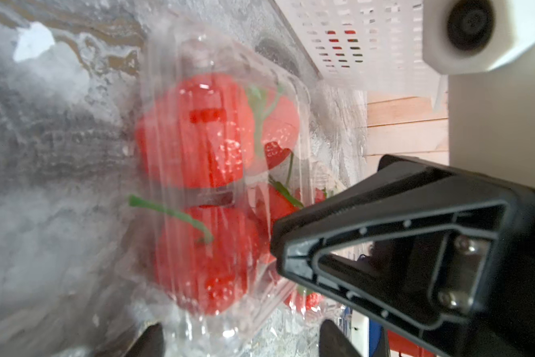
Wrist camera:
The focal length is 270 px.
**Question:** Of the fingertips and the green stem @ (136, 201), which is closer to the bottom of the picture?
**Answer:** the fingertips

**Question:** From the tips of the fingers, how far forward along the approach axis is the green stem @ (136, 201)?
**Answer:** 2.3 centimeters

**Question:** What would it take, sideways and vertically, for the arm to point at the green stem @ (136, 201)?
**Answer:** left: 3.8 centimeters and up: 3.7 centimeters

